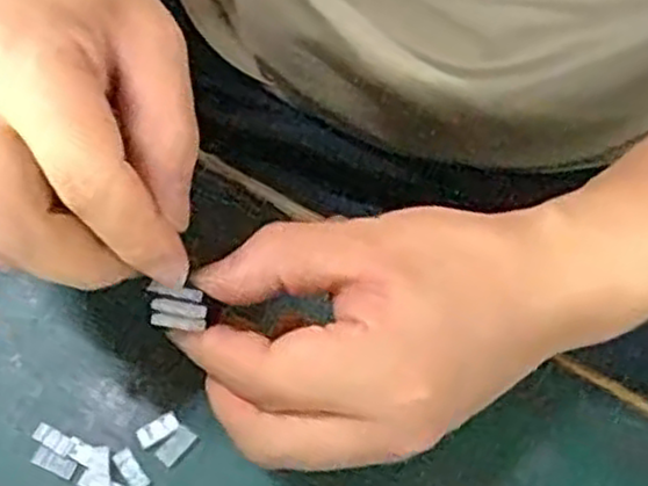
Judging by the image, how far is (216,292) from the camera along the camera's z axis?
0.879 feet

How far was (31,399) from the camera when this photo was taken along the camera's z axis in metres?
0.312

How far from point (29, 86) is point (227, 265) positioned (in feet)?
0.268

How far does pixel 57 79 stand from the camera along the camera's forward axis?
22.7cm

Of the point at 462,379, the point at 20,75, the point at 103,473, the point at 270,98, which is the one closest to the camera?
the point at 20,75

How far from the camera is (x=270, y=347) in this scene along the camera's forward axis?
25.6 cm

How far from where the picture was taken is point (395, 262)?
0.860 ft

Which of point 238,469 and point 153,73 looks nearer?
point 153,73

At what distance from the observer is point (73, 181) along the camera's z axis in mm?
232

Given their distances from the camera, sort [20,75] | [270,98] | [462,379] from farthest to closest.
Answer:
[270,98] → [462,379] → [20,75]

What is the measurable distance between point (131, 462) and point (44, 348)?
58 millimetres

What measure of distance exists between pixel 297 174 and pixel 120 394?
18.9cm

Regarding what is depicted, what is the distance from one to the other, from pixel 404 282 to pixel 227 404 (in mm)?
69

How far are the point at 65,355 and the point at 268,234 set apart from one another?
0.105 meters

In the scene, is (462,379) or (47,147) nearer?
(47,147)

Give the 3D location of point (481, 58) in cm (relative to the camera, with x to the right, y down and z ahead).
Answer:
(6.8, -8.0, 37.5)

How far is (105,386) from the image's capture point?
12.32 inches

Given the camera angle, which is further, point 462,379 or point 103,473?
point 103,473

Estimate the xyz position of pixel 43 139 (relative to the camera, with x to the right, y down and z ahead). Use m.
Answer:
(-0.076, -0.028, 0.227)

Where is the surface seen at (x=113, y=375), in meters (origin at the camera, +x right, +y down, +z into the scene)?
(-0.080, 0.050, 0.315)

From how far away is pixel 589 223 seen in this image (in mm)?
283

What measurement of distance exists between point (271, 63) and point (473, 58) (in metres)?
0.121

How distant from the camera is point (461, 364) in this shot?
0.248 metres
